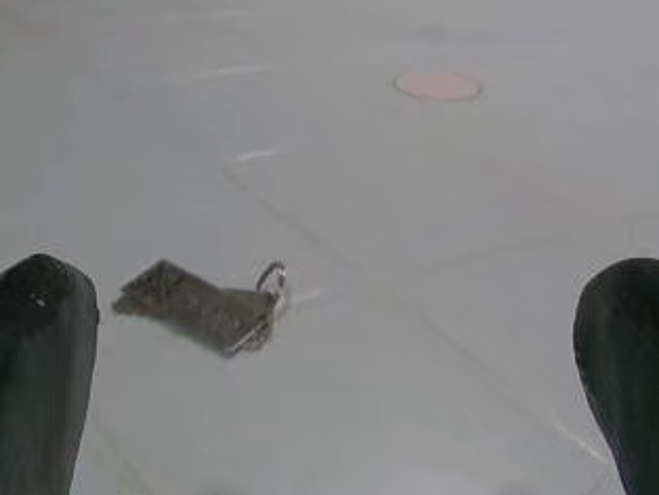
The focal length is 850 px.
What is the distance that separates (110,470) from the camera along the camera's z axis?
8.06 inches

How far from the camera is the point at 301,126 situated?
0.405m

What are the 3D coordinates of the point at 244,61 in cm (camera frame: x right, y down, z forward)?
(-4.9, -10.6, 48.6)

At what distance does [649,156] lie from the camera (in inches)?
15.75

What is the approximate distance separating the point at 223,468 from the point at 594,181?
0.756ft

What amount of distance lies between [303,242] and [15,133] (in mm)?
159

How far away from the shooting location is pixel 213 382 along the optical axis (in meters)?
0.236

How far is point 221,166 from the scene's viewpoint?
0.361 metres

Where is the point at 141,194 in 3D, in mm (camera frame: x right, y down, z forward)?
(-74, -21, 332)

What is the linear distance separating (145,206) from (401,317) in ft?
0.373

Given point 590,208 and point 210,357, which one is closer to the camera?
point 210,357

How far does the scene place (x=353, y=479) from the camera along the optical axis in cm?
20.9

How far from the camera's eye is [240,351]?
24.8cm

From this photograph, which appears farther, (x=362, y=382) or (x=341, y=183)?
(x=341, y=183)

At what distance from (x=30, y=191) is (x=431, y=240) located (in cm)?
15.6

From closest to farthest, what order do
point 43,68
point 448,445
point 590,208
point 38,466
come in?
1. point 38,466
2. point 448,445
3. point 590,208
4. point 43,68

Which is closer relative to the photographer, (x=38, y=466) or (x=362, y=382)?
(x=38, y=466)

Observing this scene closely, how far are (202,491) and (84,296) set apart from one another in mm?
115

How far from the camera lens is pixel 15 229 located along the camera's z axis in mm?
302

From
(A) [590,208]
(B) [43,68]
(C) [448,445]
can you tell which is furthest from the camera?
(B) [43,68]

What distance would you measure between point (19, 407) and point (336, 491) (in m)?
0.144

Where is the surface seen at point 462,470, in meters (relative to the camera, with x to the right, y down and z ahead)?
(0.033, 0.056, 0.214)

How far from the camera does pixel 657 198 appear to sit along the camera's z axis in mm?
361
